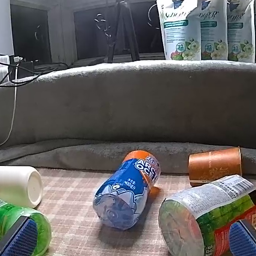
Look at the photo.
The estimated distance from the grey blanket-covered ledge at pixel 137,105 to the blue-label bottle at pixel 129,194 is 209 mm.
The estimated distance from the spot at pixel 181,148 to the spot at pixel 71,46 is 1043 mm.
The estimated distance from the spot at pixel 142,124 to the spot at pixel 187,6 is 294 mm.
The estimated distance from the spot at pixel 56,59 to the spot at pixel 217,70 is 1023 mm.
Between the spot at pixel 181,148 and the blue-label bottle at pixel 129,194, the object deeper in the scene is the spot at pixel 181,148.
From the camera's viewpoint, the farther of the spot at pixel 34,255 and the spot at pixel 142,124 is the spot at pixel 142,124.
